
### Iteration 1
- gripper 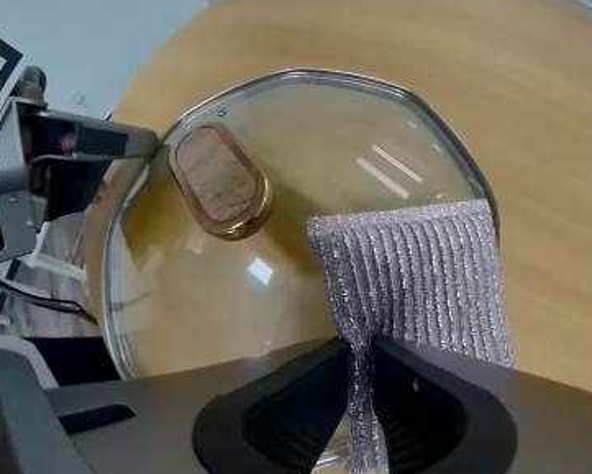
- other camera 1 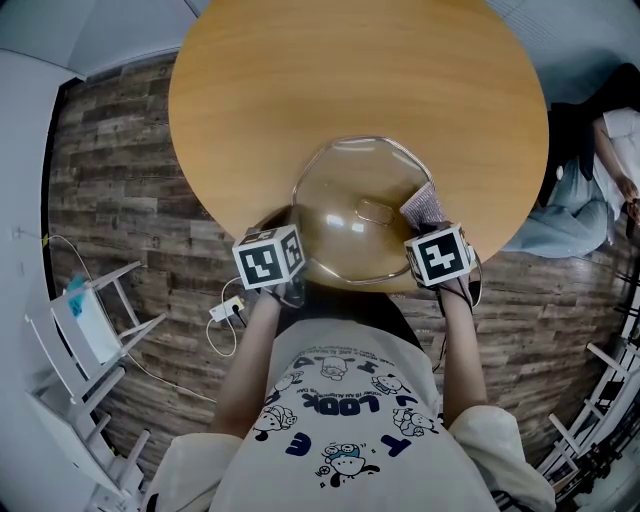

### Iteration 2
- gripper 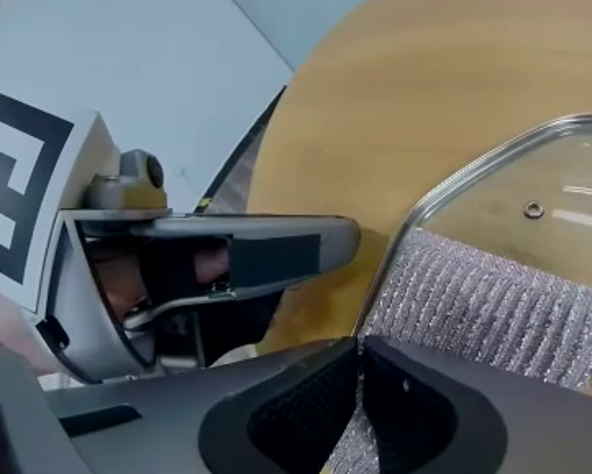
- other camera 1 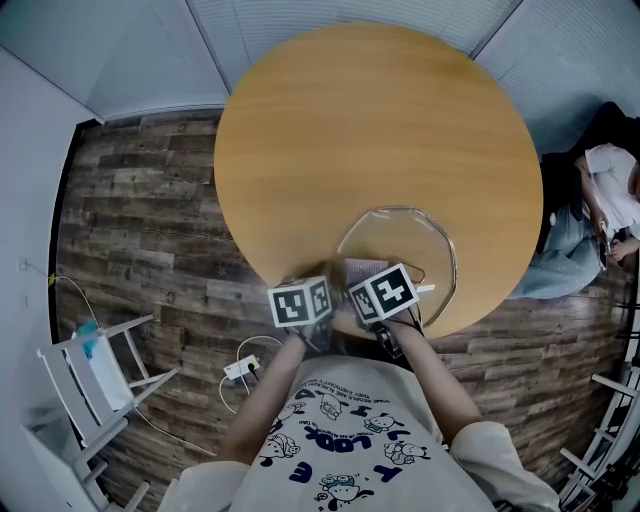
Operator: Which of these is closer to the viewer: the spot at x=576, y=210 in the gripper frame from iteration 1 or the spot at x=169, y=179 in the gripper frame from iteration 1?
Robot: the spot at x=576, y=210 in the gripper frame from iteration 1
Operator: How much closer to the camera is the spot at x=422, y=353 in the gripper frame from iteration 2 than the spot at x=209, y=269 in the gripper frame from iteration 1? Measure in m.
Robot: 0.094 m
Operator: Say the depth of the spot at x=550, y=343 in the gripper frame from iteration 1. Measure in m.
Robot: ~0.092 m
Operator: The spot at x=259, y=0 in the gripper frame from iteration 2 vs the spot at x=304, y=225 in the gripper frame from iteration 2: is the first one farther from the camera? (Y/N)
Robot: Y
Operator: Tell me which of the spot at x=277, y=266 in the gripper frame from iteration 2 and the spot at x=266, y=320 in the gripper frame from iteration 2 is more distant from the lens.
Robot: the spot at x=266, y=320 in the gripper frame from iteration 2
